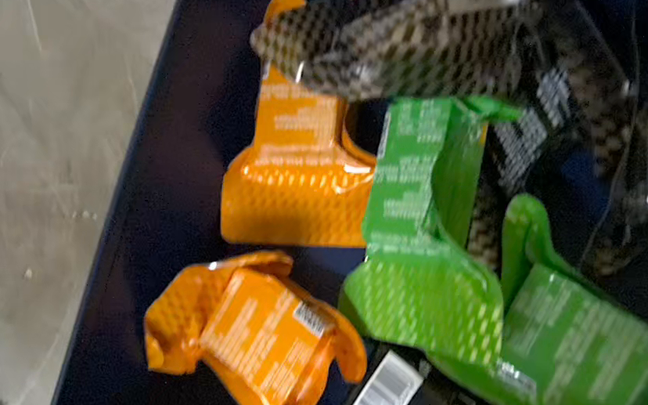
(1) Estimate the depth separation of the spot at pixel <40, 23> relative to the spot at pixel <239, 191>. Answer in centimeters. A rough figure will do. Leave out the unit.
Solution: 10
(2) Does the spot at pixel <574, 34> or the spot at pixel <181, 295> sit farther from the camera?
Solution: spot at pixel <181, 295>
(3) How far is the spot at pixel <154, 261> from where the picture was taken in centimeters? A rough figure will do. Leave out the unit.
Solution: 20
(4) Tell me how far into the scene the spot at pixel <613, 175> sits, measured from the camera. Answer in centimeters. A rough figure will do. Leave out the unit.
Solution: 13
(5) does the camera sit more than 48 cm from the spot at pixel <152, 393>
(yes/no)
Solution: no
